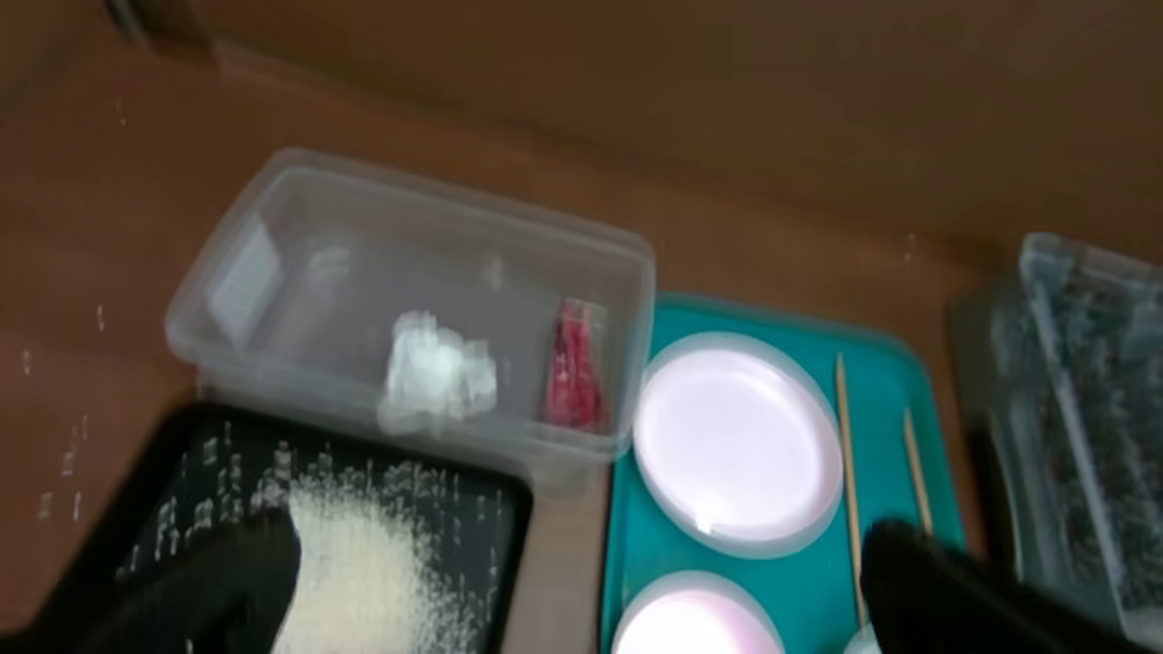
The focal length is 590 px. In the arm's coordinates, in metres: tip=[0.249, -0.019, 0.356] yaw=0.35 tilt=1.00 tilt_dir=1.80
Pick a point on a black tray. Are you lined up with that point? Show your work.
Black tray: pixel (164, 509)
Spot straight below the gripper: (479, 641)
Error right in the image ~ -0.227 m
Error up in the image ~ 0.076 m
Image right, in the arm's axes = (cos(yaw), sin(yaw)) = (cos(0.35), sin(0.35)) = (0.939, 0.343)
Image up, in the arm's axes = (-sin(yaw), cos(yaw)) = (-0.343, 0.939)
Move = error right * image right + error up * image up = -0.227 * (0.939, 0.343) + 0.076 * (-0.343, 0.939) = (-0.239, -0.006) m
Target = tip + move = (0.249, -0.019) + (-0.239, -0.006) = (0.010, -0.025) m
Distance to move = sqrt((-0.239)**2 + (-0.006)**2) = 0.239 m
Lined up (within 0.02 m)? 0.239 >= 0.02, so no
